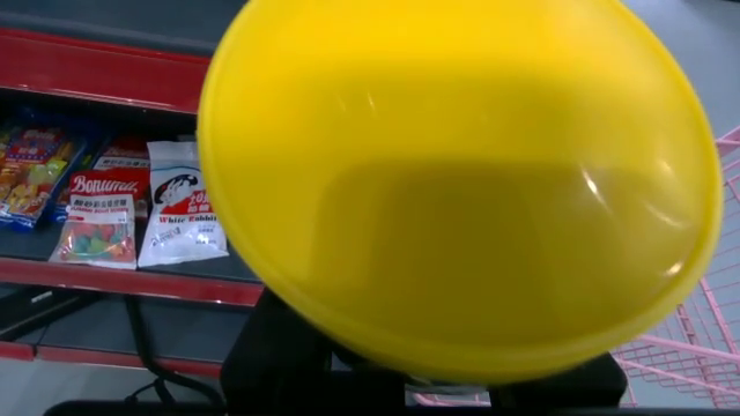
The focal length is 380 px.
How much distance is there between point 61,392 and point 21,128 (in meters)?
0.630

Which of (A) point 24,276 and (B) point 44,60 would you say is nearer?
(B) point 44,60

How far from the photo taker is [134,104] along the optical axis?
0.273 m

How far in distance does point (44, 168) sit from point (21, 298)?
0.465 meters

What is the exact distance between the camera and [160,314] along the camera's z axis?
3.103 ft

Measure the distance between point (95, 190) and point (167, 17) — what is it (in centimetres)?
46.4

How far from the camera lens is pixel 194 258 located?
0.608 meters

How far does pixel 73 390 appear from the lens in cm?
90.6

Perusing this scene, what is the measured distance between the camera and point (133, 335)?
915 millimetres

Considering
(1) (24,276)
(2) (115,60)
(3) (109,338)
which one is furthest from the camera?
(3) (109,338)

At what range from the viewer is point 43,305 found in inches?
35.23

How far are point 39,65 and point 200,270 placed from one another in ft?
1.316

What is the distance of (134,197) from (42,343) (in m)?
0.578

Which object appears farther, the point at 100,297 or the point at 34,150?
the point at 100,297

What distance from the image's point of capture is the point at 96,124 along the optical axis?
710 millimetres

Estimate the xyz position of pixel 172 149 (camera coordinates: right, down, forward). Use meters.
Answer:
(-0.339, -0.103, 0.660)

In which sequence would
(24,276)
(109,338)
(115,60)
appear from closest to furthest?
1. (115,60)
2. (24,276)
3. (109,338)

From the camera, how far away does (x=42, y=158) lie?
649mm

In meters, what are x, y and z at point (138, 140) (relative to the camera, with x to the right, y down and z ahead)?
(-0.436, -0.130, 0.719)

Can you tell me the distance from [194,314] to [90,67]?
2.696ft

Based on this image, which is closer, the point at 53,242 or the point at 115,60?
the point at 115,60

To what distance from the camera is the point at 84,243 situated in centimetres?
59.7

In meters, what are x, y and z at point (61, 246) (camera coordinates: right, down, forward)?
(-0.481, 0.060, 0.595)
